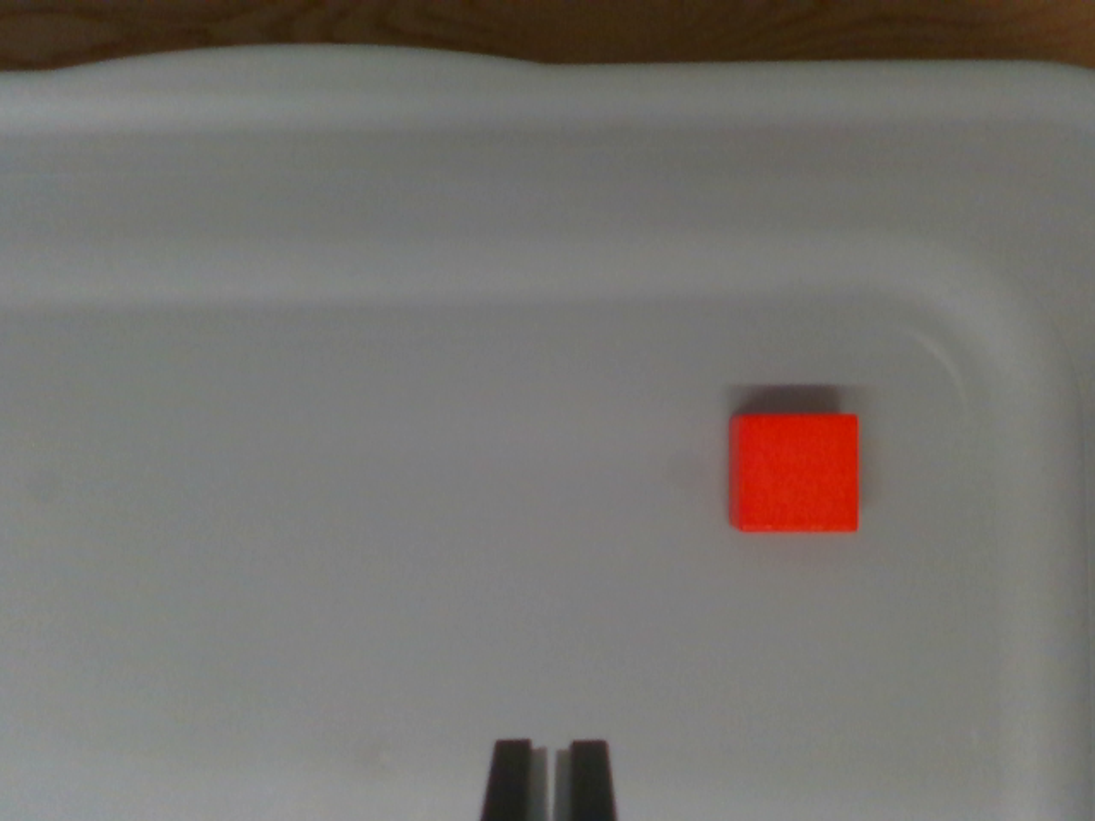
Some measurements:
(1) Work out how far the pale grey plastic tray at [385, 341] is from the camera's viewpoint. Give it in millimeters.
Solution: 410 millimeters
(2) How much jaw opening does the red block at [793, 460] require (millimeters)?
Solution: 47 millimeters
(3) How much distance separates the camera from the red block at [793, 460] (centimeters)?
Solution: 39.4 centimeters
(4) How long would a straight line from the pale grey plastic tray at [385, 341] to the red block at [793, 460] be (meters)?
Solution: 0.164 meters
